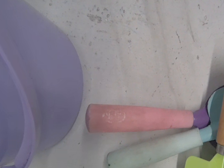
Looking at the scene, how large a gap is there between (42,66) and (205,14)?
0.166 meters

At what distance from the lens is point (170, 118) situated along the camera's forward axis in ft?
0.629

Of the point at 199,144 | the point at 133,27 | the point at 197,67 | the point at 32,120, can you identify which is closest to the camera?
the point at 32,120

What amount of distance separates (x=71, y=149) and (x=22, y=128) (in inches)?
4.02

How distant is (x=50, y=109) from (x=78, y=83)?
2.15 inches

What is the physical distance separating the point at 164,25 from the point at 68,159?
7.27 inches

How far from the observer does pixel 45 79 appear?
189 mm

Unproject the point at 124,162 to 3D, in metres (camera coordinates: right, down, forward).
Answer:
(0.013, 0.076, 0.209)

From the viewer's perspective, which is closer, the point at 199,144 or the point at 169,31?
the point at 199,144

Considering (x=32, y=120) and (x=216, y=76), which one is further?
(x=216, y=76)

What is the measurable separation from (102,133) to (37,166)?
0.096m

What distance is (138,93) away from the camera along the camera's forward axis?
0.237 meters

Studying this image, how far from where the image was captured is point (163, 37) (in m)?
0.234

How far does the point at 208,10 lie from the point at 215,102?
0.307ft

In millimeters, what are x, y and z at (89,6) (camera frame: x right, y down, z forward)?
(-22, -83, 272)

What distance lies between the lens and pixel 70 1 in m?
0.283

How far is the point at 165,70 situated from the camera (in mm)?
229

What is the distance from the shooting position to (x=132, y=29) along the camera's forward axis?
0.816 ft

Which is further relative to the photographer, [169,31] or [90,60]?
[90,60]

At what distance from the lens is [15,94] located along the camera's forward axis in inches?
6.18

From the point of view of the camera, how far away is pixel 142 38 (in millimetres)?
243

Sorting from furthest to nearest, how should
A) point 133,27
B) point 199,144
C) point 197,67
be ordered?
point 133,27, point 197,67, point 199,144

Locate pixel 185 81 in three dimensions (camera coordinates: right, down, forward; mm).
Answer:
(81, -3, 219)
